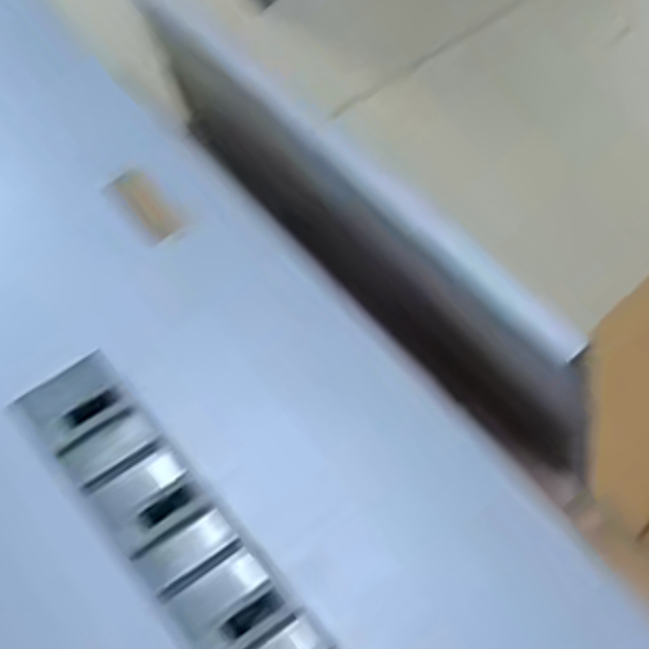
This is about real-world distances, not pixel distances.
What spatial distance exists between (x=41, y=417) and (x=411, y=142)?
1.559 metres

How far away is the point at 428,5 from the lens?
7.489 feet

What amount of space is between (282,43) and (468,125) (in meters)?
0.414

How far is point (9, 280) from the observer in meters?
0.743

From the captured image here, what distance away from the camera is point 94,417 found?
2.215 ft

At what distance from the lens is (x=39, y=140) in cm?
81.4

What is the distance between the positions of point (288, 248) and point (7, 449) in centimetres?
19.3

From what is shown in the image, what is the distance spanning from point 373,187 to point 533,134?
5.510 ft

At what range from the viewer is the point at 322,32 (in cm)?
222.6

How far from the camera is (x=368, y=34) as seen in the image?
224.4cm

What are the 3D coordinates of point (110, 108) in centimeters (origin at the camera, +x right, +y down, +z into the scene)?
(-14.1, -14.2, 81.9)

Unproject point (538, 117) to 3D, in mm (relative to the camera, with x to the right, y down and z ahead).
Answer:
(418, -406, 2378)

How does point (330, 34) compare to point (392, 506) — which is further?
point (330, 34)

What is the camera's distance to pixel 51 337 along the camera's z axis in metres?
0.711

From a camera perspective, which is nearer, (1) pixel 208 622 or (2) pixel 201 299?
(1) pixel 208 622

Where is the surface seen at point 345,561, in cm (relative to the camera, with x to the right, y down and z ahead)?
(1.0, 11.6, 60.3)

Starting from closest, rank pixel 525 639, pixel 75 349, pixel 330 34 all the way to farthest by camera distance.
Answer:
pixel 525 639 < pixel 75 349 < pixel 330 34

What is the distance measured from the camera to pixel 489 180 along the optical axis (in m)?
2.206

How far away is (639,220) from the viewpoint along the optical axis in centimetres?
242.9

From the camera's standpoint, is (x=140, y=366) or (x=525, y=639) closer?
(x=525, y=639)

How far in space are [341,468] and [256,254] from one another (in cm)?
15.5

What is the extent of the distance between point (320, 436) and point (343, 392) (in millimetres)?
27

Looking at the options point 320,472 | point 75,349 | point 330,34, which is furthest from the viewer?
point 330,34
